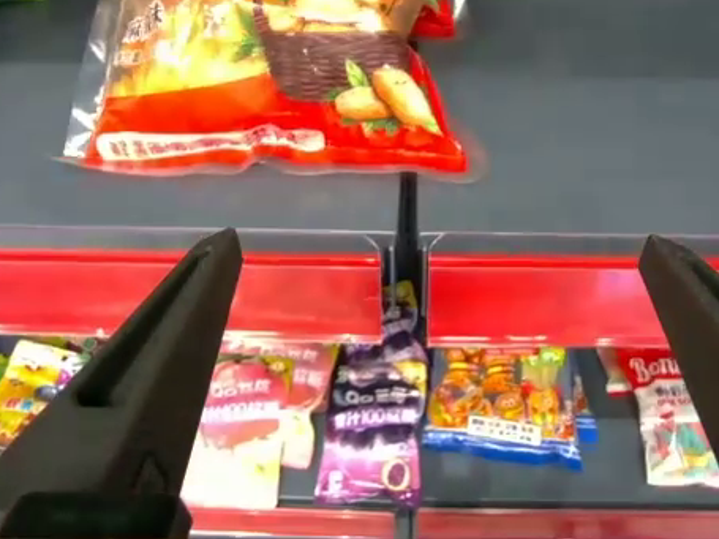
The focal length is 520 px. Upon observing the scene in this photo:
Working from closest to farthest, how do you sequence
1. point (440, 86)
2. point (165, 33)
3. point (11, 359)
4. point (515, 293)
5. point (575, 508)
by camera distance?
1. point (515, 293)
2. point (165, 33)
3. point (440, 86)
4. point (575, 508)
5. point (11, 359)

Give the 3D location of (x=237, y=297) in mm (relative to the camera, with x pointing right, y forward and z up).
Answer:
(-45, 200, -11)

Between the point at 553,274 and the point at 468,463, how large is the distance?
355 mm

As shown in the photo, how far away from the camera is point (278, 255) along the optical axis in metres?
0.193

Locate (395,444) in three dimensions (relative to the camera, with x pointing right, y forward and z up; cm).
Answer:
(3.5, 49.7, -16.9)

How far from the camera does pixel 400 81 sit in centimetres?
20.2

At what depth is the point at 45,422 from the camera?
76 mm

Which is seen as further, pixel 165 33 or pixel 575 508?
pixel 575 508

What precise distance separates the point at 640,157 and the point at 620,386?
37.6 cm

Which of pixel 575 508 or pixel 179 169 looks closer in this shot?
pixel 179 169

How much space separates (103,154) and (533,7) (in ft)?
0.811

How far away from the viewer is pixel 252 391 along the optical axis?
533 mm

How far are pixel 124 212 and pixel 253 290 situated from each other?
0.061 m

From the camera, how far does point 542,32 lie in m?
0.283

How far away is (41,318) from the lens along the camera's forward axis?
0.712 ft

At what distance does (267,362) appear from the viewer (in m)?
0.551

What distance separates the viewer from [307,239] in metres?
0.194

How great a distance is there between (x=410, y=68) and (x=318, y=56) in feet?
0.117

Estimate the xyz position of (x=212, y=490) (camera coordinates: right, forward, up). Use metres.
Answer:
(-0.136, 0.496, -0.207)

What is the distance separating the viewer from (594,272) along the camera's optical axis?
0.590ft

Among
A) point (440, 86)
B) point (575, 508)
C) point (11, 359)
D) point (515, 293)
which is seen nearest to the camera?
point (515, 293)

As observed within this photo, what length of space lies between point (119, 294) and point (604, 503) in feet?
1.468

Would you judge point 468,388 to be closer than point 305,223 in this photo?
No
